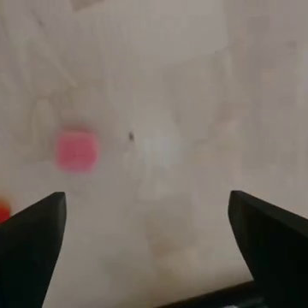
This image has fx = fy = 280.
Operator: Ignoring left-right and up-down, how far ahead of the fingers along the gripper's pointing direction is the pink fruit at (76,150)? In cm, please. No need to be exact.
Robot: 10 centimeters
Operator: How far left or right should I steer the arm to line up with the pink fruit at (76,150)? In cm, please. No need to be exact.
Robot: left by 4 centimeters
